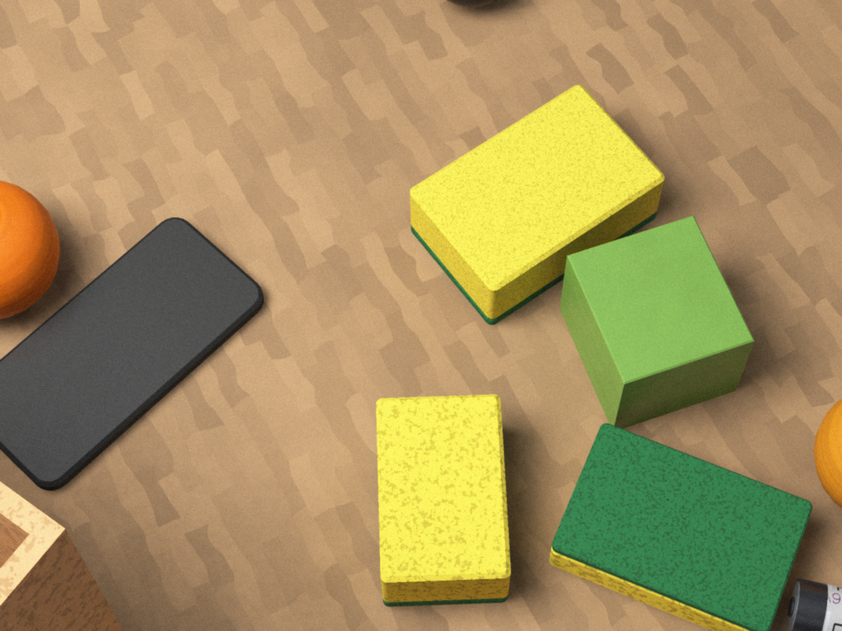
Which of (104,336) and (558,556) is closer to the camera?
(558,556)

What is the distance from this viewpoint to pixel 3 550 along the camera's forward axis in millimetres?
645

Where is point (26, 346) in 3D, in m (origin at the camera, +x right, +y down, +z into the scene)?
(-0.189, 0.015, 0.834)

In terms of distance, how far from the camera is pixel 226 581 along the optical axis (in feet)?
2.593

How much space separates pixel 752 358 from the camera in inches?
32.97

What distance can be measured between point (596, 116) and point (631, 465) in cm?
17.8

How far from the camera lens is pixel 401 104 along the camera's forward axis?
35.56 inches

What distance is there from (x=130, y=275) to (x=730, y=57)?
0.332 m

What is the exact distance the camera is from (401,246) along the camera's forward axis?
0.866 meters

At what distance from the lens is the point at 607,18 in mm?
926

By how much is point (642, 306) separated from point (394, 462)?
0.132m

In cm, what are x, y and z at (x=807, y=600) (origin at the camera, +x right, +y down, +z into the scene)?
(16.8, 12.4, 75.8)

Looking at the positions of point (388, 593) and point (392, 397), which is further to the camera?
point (392, 397)

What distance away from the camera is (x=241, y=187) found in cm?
88.2

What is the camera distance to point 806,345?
84.0 cm

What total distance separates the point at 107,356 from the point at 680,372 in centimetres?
27.1

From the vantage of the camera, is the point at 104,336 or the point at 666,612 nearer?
the point at 666,612
